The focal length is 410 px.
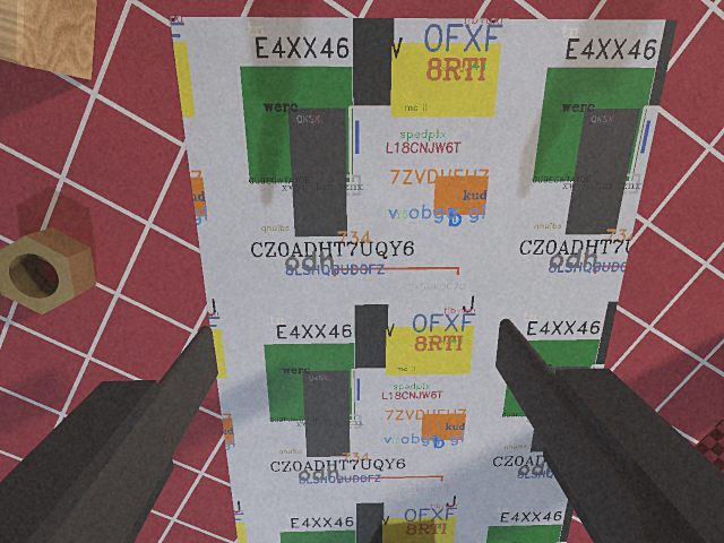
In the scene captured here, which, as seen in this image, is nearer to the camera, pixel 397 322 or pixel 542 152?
pixel 542 152

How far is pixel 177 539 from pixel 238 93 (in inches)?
10.34

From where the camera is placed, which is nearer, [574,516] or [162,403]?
[162,403]

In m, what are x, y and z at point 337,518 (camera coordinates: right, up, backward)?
(-0.015, -0.153, -0.253)

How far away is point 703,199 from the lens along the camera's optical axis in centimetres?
19.6

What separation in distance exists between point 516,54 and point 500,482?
232mm

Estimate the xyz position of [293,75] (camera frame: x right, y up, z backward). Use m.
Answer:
(-0.029, 0.083, -0.174)

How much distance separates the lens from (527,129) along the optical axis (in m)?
0.18

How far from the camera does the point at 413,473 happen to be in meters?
0.24

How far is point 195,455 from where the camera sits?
9.24 inches

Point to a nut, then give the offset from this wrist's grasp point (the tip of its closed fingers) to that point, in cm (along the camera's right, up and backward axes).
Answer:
(29, 278), offset (-15.3, 2.6, -3.4)

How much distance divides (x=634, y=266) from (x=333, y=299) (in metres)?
0.15

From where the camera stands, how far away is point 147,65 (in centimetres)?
17.1

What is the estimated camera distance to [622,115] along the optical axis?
18.3cm

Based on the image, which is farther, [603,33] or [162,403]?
[603,33]

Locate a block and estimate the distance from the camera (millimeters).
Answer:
[49,34], 143 millimeters

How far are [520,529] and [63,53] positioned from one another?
0.34 m

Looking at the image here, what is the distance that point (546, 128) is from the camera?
184mm

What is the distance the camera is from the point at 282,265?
0.20 m
